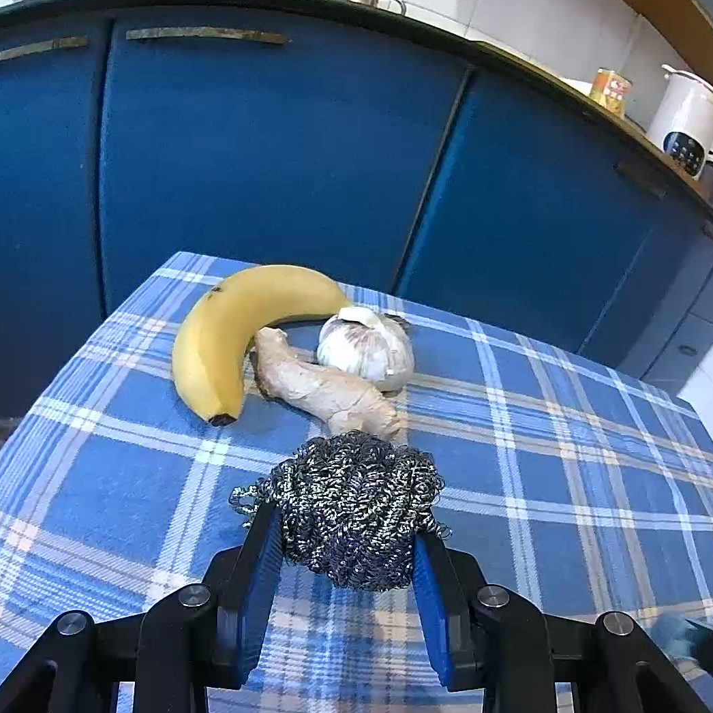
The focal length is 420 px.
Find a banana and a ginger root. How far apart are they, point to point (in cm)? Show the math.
Banana: pixel (253, 298), depth ≈ 22.6 cm
Ginger root: pixel (344, 400), depth ≈ 19.9 cm
Offset in the image plane ≈ 7.7 cm
Depth offset = 22.6 - 19.9 = 2.7 cm
Straight-line distance = √(offset in the image plane² + depth offset²) = √(7.7² + 2.7²) = 8.2 cm
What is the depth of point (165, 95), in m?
0.294
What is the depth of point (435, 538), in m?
0.102
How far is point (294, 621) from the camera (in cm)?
13.8
